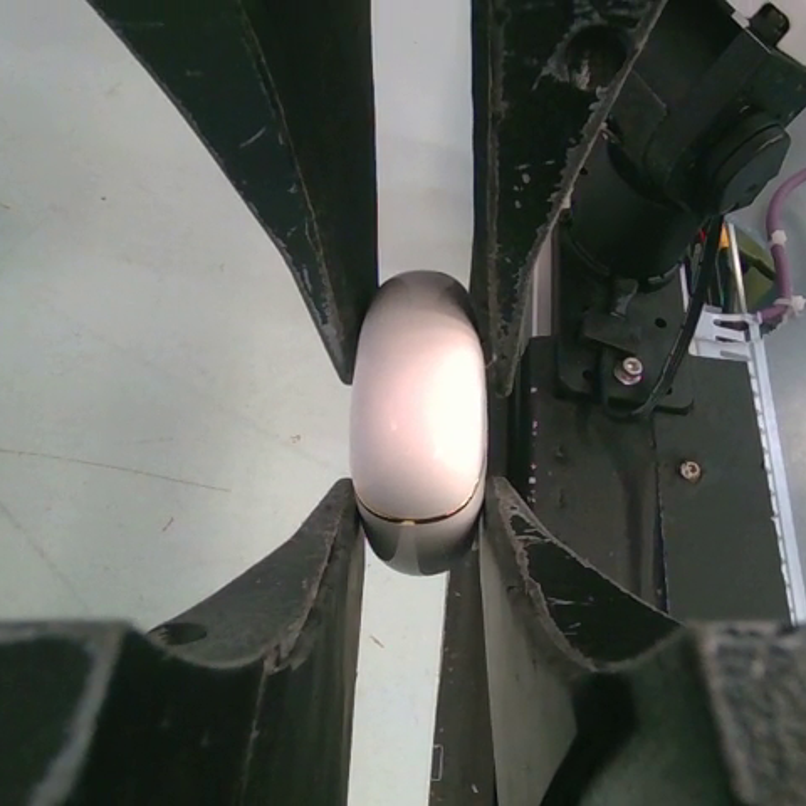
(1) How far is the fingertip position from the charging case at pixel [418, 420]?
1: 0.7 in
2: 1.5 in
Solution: 2
